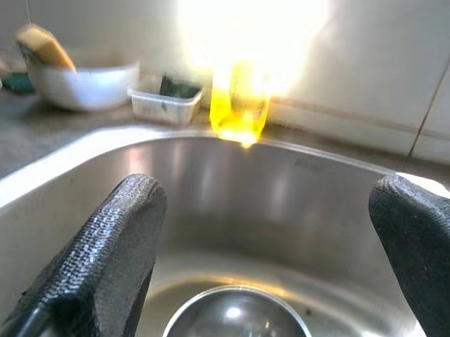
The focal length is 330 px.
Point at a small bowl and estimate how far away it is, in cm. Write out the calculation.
Location: (237, 322)
Edges: (169, 320), (302, 320)
Apparent span = 302 − 169 = 133 px
Real span ≈ 14.0 cm
Depth = focal length × real span / apparent span = 330 × 14.0 / 133 = 34.7 cm
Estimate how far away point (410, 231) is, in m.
0.080
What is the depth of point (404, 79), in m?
0.383
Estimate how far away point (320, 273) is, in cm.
43.8
